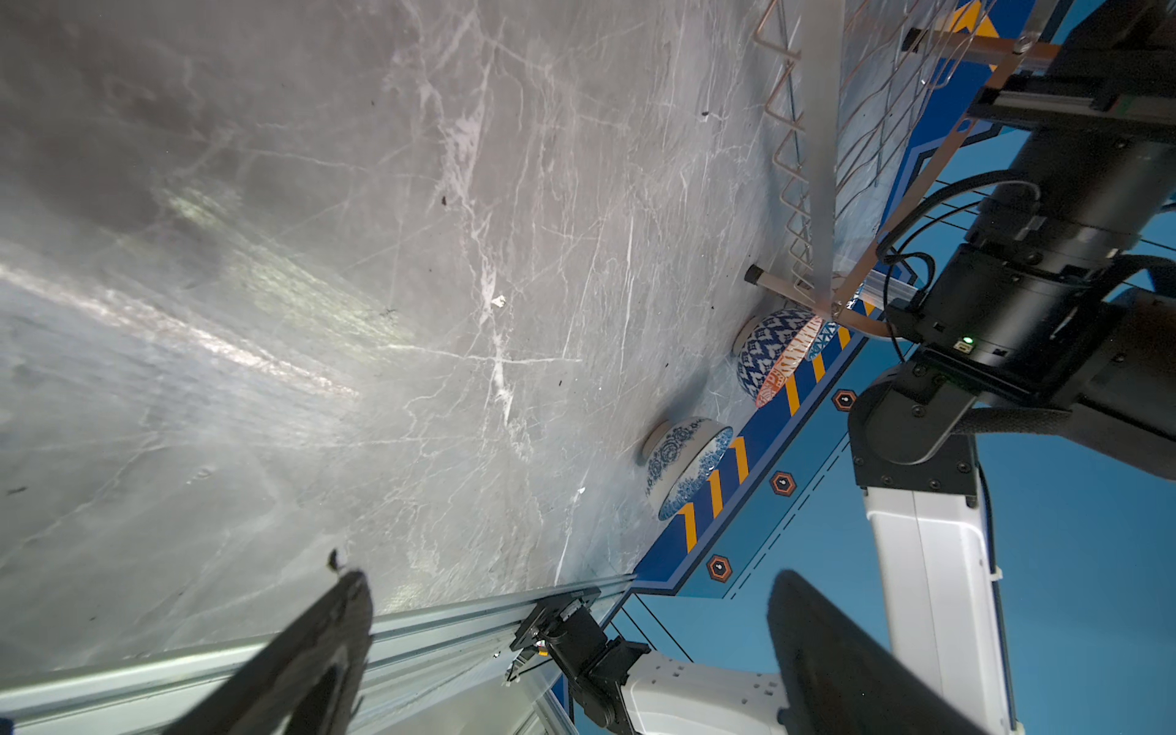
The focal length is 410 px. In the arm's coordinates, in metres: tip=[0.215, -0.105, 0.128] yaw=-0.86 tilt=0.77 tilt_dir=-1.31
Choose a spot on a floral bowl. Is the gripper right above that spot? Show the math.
Floral bowl: at (683, 450)
Where the gripper would land: (360, 328)
Gap right in the image ≈ 0.214 m
Gap up in the image ≈ -0.237 m
Image right, in the arm's axes = (cos(yaw), sin(yaw)) = (cos(-0.86), sin(-0.86)) = (0.652, -0.758)
Image up, in the arm's axes = (-sin(yaw), cos(yaw)) = (0.758, 0.652)
Move = gap right × image right + gap up × image up = 0.214 × (0.652, -0.758) + (-0.237) × (0.758, 0.652) = (-0.040, -0.317) m
Target = tip + move = (0.215, -0.105) + (-0.040, -0.317) = (0.175, -0.422) m
Length of the move = √((-0.040)² + (-0.317)²) = 0.320 m
Lined up (within 0.02 m)? 0.320 ≥ 0.02, so no
